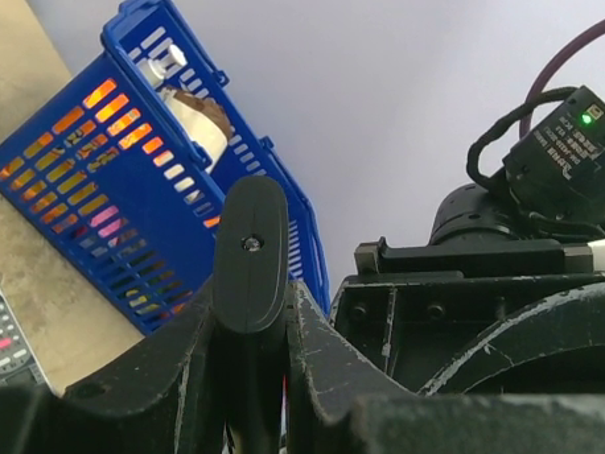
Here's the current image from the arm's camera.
Out of pixel (272, 69) and pixel (168, 162), which one is the farther away? Answer: Pixel (272, 69)
Which object lies further away from the lens, pixel (98, 428) or pixel (23, 302)? Answer: Pixel (23, 302)
distance camera pixel (83, 83) Answer: About 44.5 cm
Which is the closer of the two, pixel (330, 34) or pixel (441, 313)? Answer: Pixel (441, 313)
